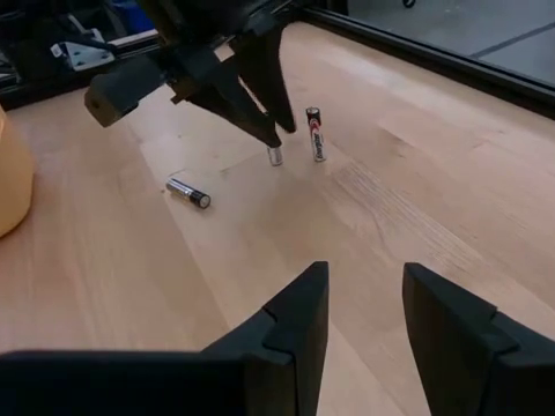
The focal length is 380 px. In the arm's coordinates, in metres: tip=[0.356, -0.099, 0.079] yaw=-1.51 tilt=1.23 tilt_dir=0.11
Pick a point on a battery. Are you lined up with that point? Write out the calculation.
Battery: pixel (180, 190)
Spot straight below the gripper: (387, 395)
Gap right in the picture ≈ -0.138 m
Gap up in the picture ≈ 0.153 m
Picture right, in the arm's axes = (cos(yaw), sin(yaw)) = (cos(-1.51), sin(-1.51)) = (0.061, -0.998)
Picture up, in the arm's axes = (-sin(yaw), cos(yaw)) = (0.998, 0.061)
Move = gap right * picture right + gap up * picture up = -0.138 * (0.061, -0.998) + 0.153 * (0.998, 0.061) = (0.144, 0.147) m
New position = tip + move = (0.356, -0.099) + (0.144, 0.147) = (0.500, 0.048) m
Distance to move = sqrt(0.144^2 + 0.147^2) = 0.206 m
Lined up (within 0.02 m)? 0.206 >= 0.02, so no
